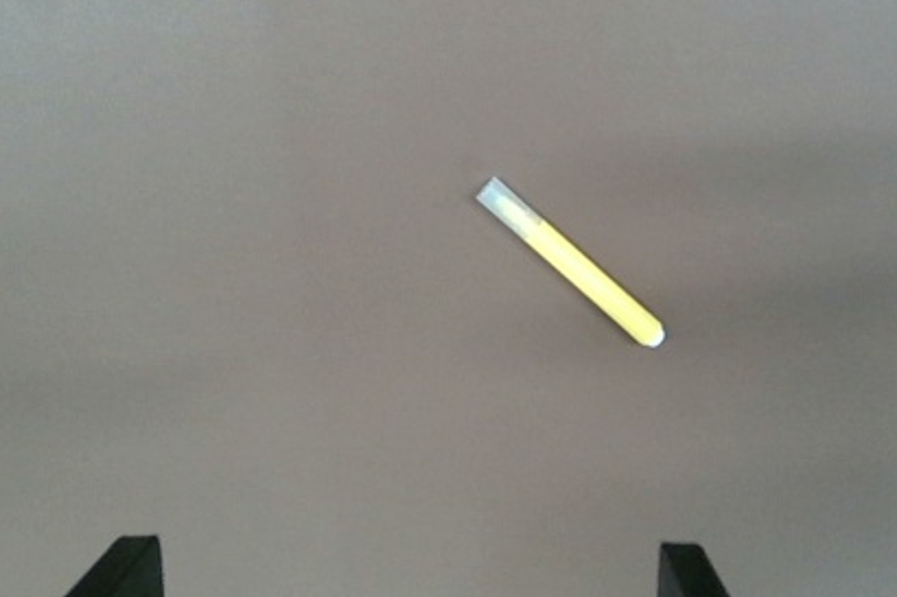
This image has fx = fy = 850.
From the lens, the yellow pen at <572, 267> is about 461 mm away.
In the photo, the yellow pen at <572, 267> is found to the right of the gripper.
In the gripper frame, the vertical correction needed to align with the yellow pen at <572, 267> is 18 mm up.
